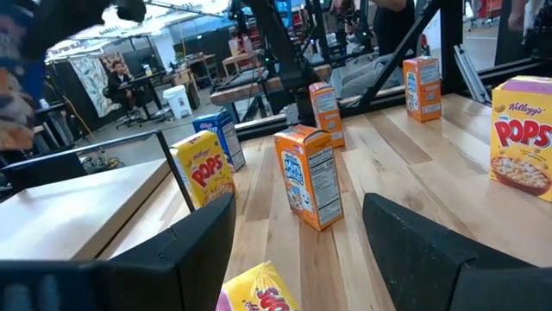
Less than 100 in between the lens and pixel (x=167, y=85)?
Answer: nope
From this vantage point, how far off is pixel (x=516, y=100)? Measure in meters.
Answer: Looks like 0.302 m.
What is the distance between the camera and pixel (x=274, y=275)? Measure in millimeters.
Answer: 151 mm from the camera.
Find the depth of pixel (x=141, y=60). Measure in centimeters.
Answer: Looks like 435.7 cm.
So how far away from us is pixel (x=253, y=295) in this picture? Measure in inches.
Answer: I'd estimate 5.4 in.
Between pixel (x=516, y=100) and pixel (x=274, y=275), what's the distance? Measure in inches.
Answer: Straight line: 12.9 in.
